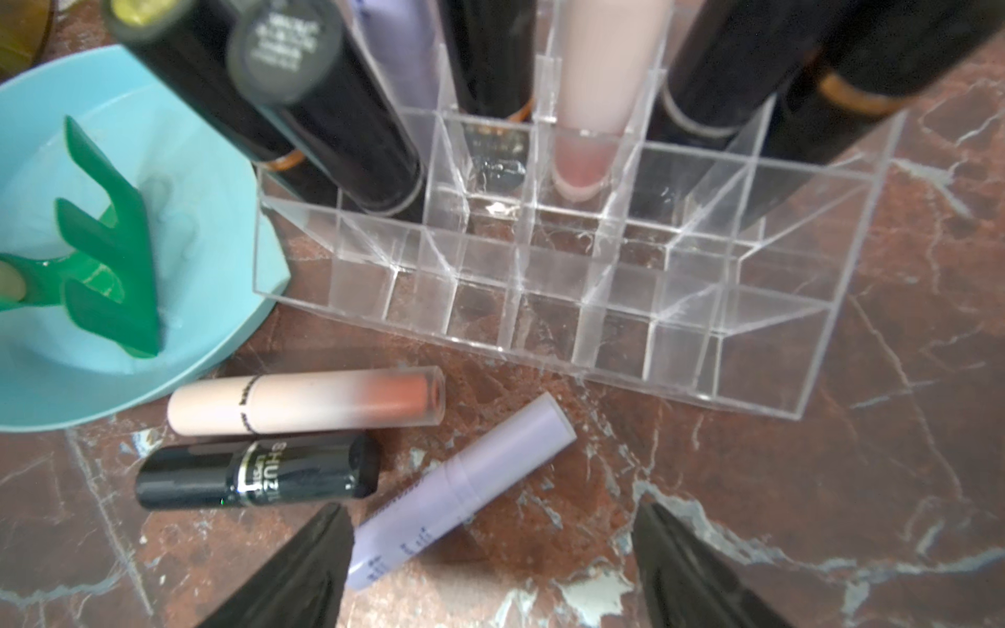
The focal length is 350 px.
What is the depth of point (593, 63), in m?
0.068
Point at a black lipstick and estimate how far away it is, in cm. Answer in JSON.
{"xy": [255, 475], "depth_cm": 11.1}
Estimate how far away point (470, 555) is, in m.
0.119
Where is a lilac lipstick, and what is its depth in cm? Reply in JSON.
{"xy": [462, 484], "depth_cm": 10.8}
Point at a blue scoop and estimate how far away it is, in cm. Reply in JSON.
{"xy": [71, 391], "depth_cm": 13.5}
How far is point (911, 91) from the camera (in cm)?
6.0
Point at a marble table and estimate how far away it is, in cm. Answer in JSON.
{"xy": [815, 517], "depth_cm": 11.1}
